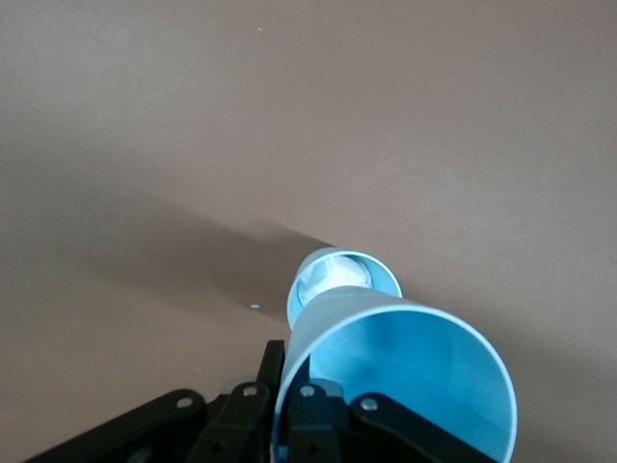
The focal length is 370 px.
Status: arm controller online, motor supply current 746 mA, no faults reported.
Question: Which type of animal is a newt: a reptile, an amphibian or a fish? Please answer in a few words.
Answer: An amphibian

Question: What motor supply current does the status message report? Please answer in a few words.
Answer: 746 mA

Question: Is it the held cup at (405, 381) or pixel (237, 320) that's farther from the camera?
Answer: pixel (237, 320)

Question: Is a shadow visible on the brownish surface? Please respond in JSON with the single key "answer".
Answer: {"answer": "yes"}

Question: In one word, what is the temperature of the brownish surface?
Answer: Unknown

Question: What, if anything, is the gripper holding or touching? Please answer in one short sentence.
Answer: The gripper is holding a light blue cup.

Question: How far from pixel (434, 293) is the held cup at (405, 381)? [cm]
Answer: ~15.8 cm

